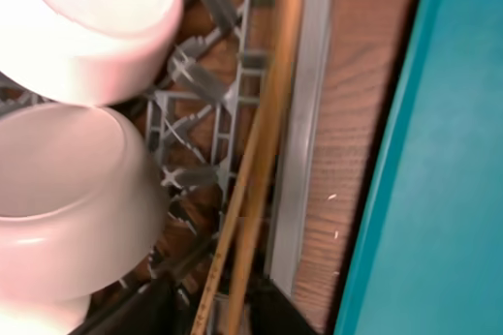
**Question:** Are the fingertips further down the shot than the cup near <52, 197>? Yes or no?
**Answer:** Yes.

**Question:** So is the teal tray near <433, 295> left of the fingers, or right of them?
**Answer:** Right.

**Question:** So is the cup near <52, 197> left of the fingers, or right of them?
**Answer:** Left.

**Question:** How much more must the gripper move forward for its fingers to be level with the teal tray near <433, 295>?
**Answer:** About 8cm, forward only.

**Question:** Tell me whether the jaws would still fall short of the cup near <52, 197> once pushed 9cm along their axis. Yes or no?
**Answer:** No.

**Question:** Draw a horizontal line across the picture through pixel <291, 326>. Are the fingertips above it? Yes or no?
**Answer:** Yes.

